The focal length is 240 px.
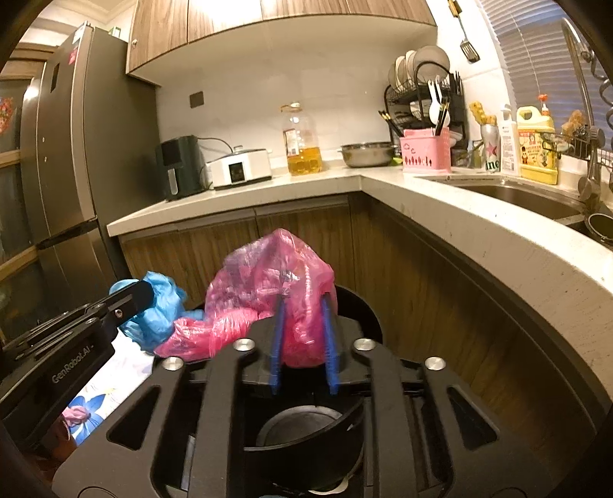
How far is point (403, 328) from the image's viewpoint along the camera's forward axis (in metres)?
0.517

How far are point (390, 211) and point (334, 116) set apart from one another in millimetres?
846

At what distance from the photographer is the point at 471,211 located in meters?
0.190

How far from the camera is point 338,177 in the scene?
2.182ft

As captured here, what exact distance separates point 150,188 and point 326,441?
4.318 ft

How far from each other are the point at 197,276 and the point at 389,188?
0.710 m

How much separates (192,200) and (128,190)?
1.542 ft

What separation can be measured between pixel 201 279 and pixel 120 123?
0.863 metres

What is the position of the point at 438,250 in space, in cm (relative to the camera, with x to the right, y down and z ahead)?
(21.0, 1.0, 32.0)

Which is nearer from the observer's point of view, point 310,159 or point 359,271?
point 359,271

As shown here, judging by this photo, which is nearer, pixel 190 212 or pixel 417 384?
pixel 417 384

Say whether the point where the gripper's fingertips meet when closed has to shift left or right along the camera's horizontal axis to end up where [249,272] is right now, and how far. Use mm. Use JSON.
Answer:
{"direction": "left", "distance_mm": 36}

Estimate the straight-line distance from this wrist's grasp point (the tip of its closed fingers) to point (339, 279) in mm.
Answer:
694

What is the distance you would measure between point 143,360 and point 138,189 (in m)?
0.984

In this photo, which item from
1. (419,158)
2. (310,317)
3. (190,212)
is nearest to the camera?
(310,317)

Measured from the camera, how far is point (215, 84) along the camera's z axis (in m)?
1.025

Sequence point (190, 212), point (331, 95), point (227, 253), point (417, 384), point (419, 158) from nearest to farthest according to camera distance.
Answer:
point (417, 384) → point (419, 158) → point (190, 212) → point (227, 253) → point (331, 95)

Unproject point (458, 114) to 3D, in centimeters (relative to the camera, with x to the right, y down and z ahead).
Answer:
(66.1, -55.1, 71.8)

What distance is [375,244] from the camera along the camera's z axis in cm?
71.3

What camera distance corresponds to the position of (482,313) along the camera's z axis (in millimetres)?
208

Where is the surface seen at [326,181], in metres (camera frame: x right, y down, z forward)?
(0.067, -0.184, 0.671)

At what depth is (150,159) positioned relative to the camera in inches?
40.51

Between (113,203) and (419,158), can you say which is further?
(113,203)

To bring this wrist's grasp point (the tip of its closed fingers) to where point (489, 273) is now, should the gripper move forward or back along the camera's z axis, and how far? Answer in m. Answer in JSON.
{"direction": "forward", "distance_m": 0.064}

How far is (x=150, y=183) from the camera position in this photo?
1.031 m

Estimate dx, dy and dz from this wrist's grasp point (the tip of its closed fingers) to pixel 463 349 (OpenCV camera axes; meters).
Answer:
(0.221, 0.109, 0.113)

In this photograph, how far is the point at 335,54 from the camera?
979 mm
